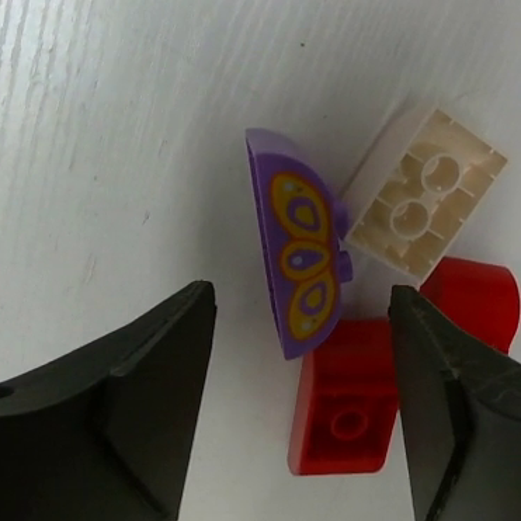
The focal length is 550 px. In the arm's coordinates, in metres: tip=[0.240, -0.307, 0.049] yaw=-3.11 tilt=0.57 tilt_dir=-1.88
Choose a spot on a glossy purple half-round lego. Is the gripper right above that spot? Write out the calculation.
Glossy purple half-round lego: pixel (299, 260)
Where the gripper would land: (296, 289)
Gap right in the image ≈ 0.001 m
Gap up in the image ≈ 0.009 m
Image right, in the arm's axes = (cos(yaw), sin(yaw)) = (cos(-3.11), sin(-3.11)) = (-1.000, -0.032)
Image up, in the arm's axes = (-sin(yaw), cos(yaw)) = (0.032, -1.000)
Move = gap right × image right + gap up × image up = 0.001 × (-1.000, -0.032) + 0.009 × (0.032, -1.000) = (-0.001, -0.009) m
Target = tip + move = (0.240, -0.307) + (-0.001, -0.009) = (0.239, -0.316) m
Length of the move = √((-0.001)² + (-0.009)²) = 0.009 m
Lined up (within 0.02 m)? 0.009 < 0.02, so yes
